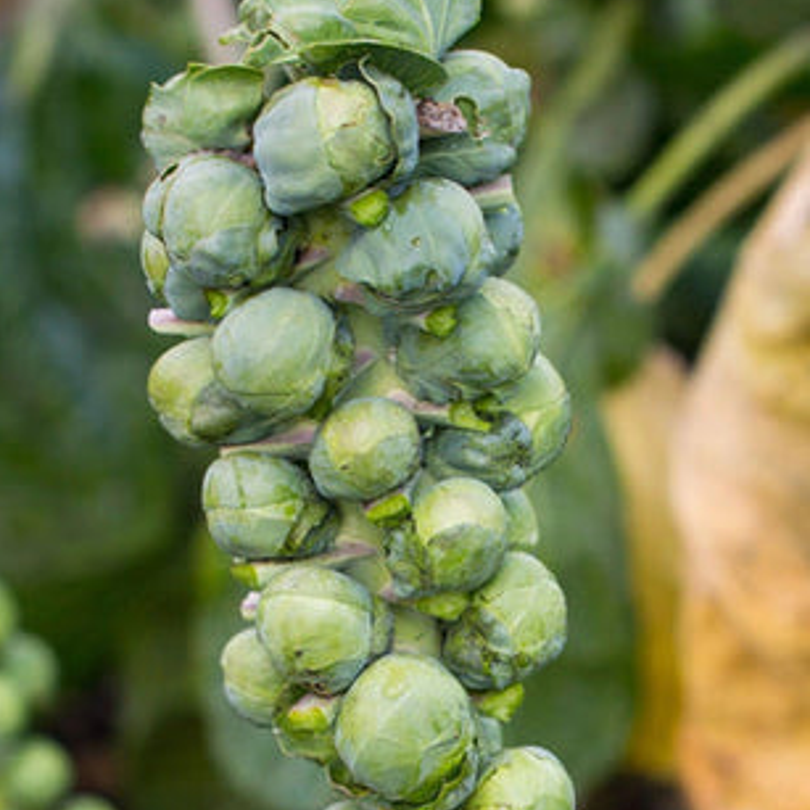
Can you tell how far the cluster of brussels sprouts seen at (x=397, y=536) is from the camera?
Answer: 65.2 centimeters
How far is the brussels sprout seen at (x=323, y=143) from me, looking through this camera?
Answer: 61.9 centimeters
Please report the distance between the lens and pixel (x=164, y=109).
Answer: 64.9 centimeters
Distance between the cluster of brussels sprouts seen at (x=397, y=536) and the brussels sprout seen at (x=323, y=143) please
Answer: 9.1 centimeters
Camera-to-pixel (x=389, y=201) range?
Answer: 63.6 centimeters
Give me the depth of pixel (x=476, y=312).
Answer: 64.9 centimeters
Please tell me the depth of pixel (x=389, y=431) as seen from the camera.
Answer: 64.2 centimeters
